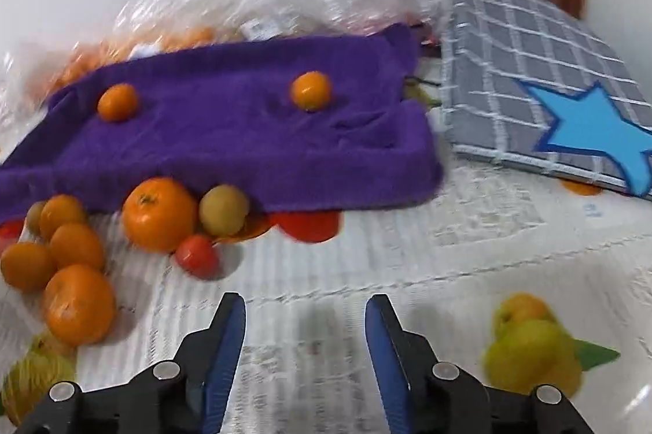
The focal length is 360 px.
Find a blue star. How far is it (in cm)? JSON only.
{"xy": [590, 125], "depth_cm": 21.6}
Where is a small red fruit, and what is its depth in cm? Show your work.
Pixel: (195, 253)
Edges: (187, 238), (206, 279)
Size in pixels = √((206 - 187)² + (279 - 238)²) = 45 px
Real size ≈ 2.3 cm
Distance from the camera = focal length × real size / size in pixels = 360 × 2.3 / 45 = 18.4 cm
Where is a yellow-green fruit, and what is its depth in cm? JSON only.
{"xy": [533, 355], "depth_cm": 13.1}
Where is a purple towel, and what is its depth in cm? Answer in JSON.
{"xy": [217, 117], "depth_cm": 29.0}
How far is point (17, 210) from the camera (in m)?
0.225
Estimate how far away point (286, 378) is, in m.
0.140
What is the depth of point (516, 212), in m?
0.192
